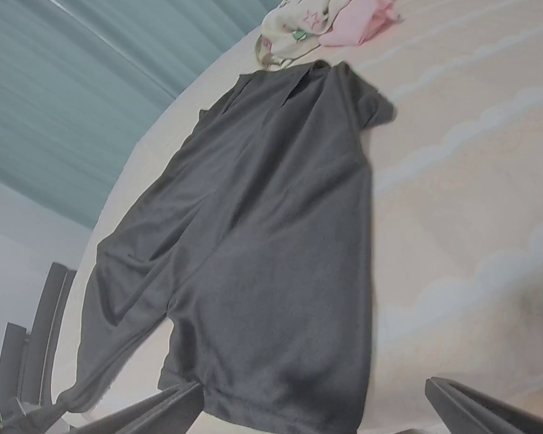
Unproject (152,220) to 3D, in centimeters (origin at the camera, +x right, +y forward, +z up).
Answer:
(-18.0, 35.9, -0.1)

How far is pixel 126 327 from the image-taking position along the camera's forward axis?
9.93 inches

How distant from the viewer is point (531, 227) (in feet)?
0.229

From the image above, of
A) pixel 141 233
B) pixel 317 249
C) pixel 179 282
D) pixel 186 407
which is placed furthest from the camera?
pixel 141 233

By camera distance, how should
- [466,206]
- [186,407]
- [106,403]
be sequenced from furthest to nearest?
[106,403] → [466,206] → [186,407]

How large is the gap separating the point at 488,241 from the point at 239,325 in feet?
0.455

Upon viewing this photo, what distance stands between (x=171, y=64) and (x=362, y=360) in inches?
70.82

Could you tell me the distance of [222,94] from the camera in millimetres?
524

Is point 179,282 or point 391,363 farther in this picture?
point 179,282

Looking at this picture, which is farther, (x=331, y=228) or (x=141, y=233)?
(x=141, y=233)

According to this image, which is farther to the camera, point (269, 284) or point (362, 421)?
point (269, 284)

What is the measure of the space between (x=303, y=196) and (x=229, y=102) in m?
0.274

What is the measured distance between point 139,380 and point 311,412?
0.646 ft

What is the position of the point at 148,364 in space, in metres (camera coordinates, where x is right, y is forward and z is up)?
(-0.123, 0.197, -0.133)

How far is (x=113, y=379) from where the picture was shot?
23.2cm

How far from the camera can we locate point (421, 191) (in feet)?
0.379

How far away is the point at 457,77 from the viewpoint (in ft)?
0.458

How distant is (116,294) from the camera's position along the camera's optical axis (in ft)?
1.087

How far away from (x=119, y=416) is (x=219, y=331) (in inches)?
3.77

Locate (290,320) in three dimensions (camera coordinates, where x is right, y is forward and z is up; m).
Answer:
(0.009, 0.120, -0.054)

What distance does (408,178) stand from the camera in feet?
0.407

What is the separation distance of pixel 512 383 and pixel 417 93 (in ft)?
0.624

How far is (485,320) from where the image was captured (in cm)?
6.9
